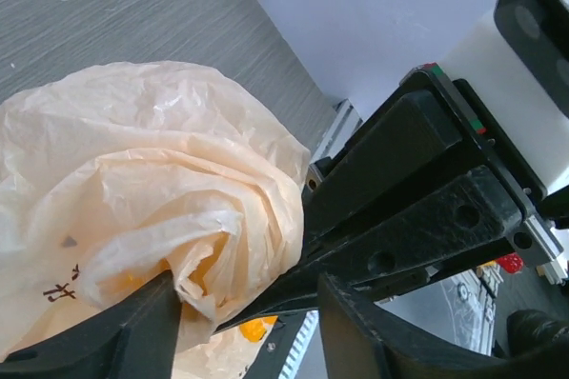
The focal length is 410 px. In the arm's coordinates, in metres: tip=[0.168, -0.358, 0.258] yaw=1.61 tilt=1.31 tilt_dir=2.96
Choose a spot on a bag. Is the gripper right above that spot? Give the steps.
Bag: pixel (125, 179)
Where the gripper would land: (231, 283)
Error right in the image ≈ -0.041 m
Error up in the image ≈ 0.035 m
Image right, in the arm's axes = (cos(yaw), sin(yaw)) = (cos(1.61), sin(1.61)) = (-0.039, 0.999)
Image up, in the arm's axes = (-sin(yaw), cos(yaw)) = (-0.999, -0.039)
Move = error right · image right + error up · image up = -0.041 · (-0.039, 0.999) + 0.035 · (-0.999, -0.039) = (-0.033, -0.042) m
New position = tip + move = (0.168, -0.358) + (-0.033, -0.042) = (0.135, -0.400) m
Length of the move = √((-0.033)² + (-0.042)²) = 0.053 m
Lined up (within 0.02 m)? 0.053 ≥ 0.02, so no
